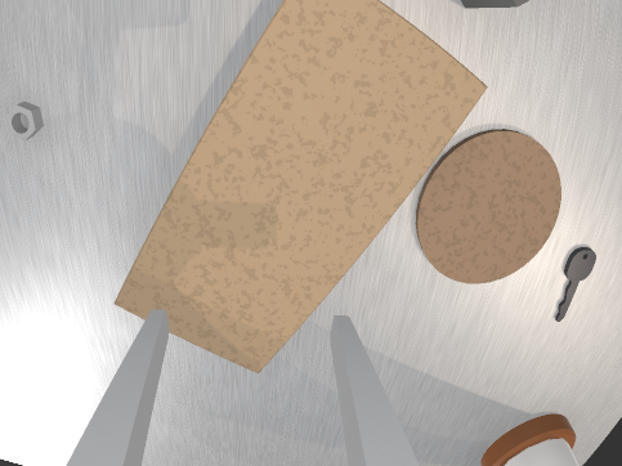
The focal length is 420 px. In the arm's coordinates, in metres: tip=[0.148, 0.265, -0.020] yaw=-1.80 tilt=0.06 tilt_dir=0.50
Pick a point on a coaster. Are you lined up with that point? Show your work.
Coaster: pixel (488, 206)
Going straight down, the gripper lands at: (259, 216)
Offset right in the image ≈ 0.113 m
Offset up in the image ≈ 0.000 m
Image right, in the arm's axes = (cos(yaw), sin(yaw)) = (cos(-1.80), sin(-1.80)) = (-0.227, -0.974)
Image up, in the arm's axes = (-sin(yaw), cos(yaw)) = (0.974, -0.227)
Move = offset right × image right + offset up × image up = 0.113 × (-0.227, -0.974) + 0.000 × (0.974, -0.227) = (-0.026, -0.110) m
Target = tip + move = (0.148, 0.265) + (-0.026, -0.110) = (0.122, 0.155) m
Length of the move = √((-0.026)² + (-0.110)²) = 0.113 m
Lined up (within 0.02 m)? 0.113 ≥ 0.02, so no
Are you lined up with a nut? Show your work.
Nut: pixel (17, 124)
Going straight down, the gripper lands at: (259, 216)
Offset right in the image ≈ -0.121 m
Offset up in the image ≈ 0.031 m
Image right, in the arm's axes = (cos(yaw), sin(yaw)) = (cos(-1.80), sin(-1.80)) = (-0.227, -0.974)
Image up, in the arm's axes = (-sin(yaw), cos(yaw)) = (0.974, -0.227)
Move = offset right × image right + offset up × image up = -0.121 × (-0.227, -0.974) + 0.031 × (0.974, -0.227) = (0.058, 0.111) m
Target = tip + move = (0.148, 0.265) + (0.058, 0.111) = (0.206, 0.376) m
Length of the move = √(0.058² + 0.111²) = 0.125 m
Lined up (within 0.02 m)? 0.125 ≥ 0.02, so no
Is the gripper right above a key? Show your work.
Key: pixel (574, 274)
Going straight down, the gripper lands at: (259, 216)
Offset right in the image ≈ 0.192 m
Offset up in the image ≈ -0.038 m
Image right, in the arm's axes = (cos(yaw), sin(yaw)) = (cos(-1.80), sin(-1.80)) = (-0.227, -0.974)
Image up, in the arm's axes = (-sin(yaw), cos(yaw)) = (0.974, -0.227)
Move = offset right × image right + offset up × image up = 0.192 × (-0.227, -0.974) + (-0.038) × (0.974, -0.227) = (-0.081, -0.178) m
Target = tip + move = (0.148, 0.265) + (-0.081, -0.178) = (0.067, 0.087) m
Length of the move = √((-0.081)² + (-0.178)²) = 0.196 m
Lined up (within 0.02 m)? 0.196 ≥ 0.02, so no
